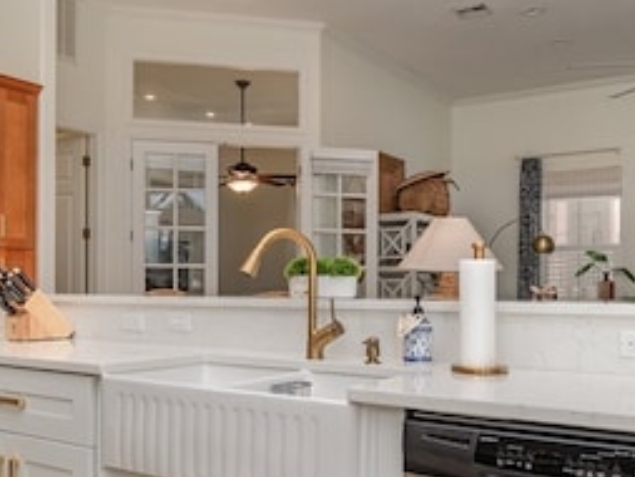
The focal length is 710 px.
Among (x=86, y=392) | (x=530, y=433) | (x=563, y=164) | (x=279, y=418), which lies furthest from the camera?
(x=563, y=164)

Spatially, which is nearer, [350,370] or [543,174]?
[350,370]

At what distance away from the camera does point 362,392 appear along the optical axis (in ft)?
5.02

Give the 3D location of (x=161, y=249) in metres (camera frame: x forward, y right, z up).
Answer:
(5.72, -1.23, -0.10)

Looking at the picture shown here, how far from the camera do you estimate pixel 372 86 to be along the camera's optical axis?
272 inches

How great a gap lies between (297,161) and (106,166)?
5.09 feet

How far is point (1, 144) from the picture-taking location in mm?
4469

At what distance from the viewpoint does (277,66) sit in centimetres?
607

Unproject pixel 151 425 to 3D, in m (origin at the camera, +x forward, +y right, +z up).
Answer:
(1.85, -0.43, -0.49)

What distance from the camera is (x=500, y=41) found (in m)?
6.40

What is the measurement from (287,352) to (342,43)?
455 centimetres

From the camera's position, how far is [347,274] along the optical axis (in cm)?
237

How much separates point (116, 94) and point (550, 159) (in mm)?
4572

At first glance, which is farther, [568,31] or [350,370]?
[568,31]

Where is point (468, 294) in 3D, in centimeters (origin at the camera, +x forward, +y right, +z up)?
(190, 41, -15)

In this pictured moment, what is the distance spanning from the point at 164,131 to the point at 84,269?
1275 mm

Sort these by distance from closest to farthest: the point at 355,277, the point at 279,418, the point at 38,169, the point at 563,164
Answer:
1. the point at 279,418
2. the point at 355,277
3. the point at 38,169
4. the point at 563,164

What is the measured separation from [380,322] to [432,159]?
593 cm

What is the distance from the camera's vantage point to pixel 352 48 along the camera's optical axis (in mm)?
6592

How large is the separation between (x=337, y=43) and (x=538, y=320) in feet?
15.8

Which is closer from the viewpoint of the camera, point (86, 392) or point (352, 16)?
point (86, 392)

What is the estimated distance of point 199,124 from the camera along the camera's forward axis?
5.95 metres

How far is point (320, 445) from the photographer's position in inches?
62.1
